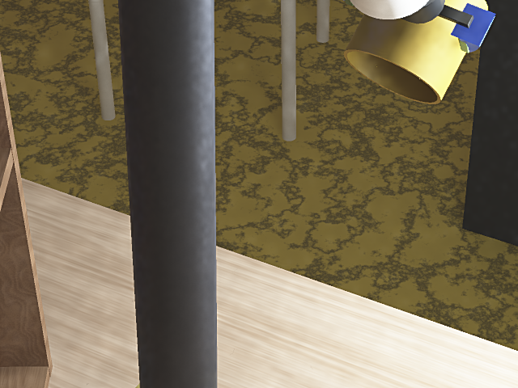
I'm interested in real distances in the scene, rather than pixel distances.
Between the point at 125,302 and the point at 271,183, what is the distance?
1220mm

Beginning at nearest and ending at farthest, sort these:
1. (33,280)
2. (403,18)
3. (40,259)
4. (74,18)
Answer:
(403,18) < (33,280) < (40,259) < (74,18)

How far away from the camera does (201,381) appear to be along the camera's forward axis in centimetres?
85.6

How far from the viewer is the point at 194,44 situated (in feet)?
2.333

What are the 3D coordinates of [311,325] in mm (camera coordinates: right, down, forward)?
(51, 128, 1276)

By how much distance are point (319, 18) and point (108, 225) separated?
1556 millimetres

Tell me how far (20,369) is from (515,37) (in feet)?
3.826

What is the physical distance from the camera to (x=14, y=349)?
120.6 cm

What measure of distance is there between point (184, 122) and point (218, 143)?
74.02 inches

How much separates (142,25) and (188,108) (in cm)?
5.7

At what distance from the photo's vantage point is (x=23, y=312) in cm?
117.7

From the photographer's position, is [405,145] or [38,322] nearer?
[38,322]

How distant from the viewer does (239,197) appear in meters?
2.476

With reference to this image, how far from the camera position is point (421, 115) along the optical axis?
267.6 cm

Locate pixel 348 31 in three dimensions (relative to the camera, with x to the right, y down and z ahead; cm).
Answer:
(20.1, -36.5, 294.1)

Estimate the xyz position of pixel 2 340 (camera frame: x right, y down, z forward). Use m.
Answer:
(-0.236, 0.135, 1.199)

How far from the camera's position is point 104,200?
247.8 centimetres

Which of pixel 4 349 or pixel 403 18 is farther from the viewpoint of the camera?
pixel 4 349

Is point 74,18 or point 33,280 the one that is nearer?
point 33,280

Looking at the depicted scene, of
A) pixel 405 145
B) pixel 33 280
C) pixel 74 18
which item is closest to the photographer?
pixel 33 280

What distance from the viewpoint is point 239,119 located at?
268.0 centimetres

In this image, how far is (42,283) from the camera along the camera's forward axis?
1.332 meters

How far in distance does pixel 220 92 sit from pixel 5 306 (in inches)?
63.92
